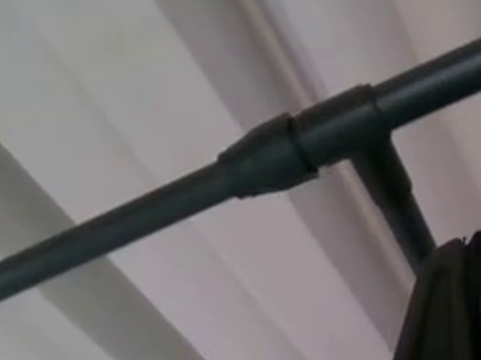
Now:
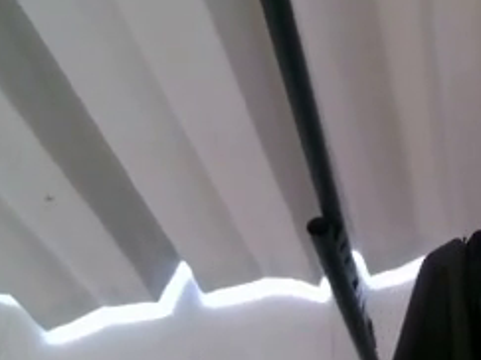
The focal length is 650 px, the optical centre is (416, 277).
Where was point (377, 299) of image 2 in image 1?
out of view
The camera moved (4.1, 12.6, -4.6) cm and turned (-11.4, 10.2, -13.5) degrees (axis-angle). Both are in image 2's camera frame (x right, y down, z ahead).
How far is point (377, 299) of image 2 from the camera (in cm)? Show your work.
Match in image 1: out of view, so can't triangulate
Depth ≈ 145.8 cm
